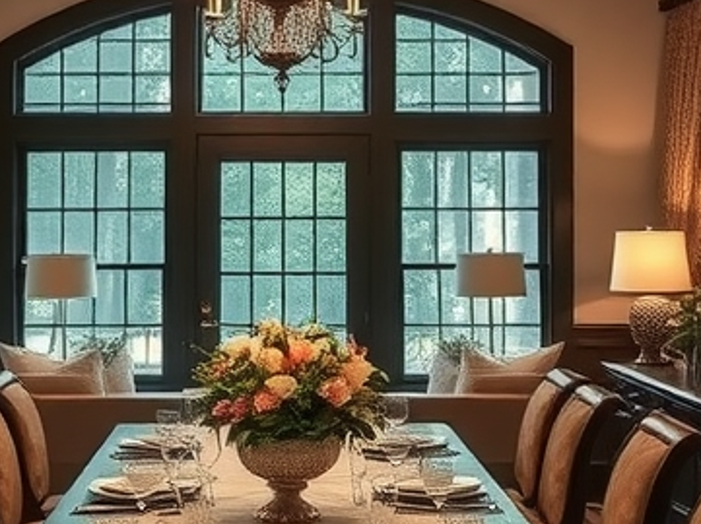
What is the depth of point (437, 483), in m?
3.41
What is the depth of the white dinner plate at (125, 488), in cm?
329.1
